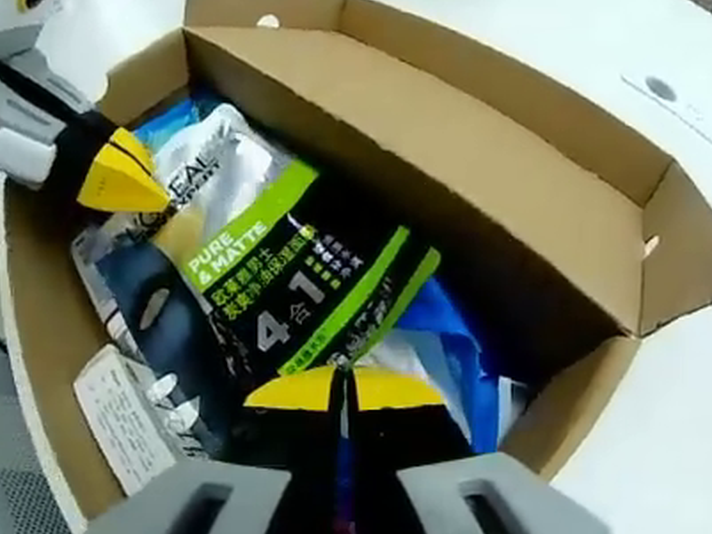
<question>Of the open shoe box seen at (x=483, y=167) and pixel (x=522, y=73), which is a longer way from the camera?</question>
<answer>Pixel (x=522, y=73).</answer>
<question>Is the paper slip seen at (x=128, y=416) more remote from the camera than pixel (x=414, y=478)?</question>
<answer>Yes.</answer>
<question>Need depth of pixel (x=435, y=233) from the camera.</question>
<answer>Approximately 13 centimetres.</answer>
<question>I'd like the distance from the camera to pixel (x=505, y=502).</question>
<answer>Approximately 5 centimetres.</answer>
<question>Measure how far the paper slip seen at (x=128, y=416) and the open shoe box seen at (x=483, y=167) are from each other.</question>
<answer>Approximately 16 centimetres.</answer>
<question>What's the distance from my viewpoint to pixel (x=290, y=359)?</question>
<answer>Approximately 13 centimetres.</answer>
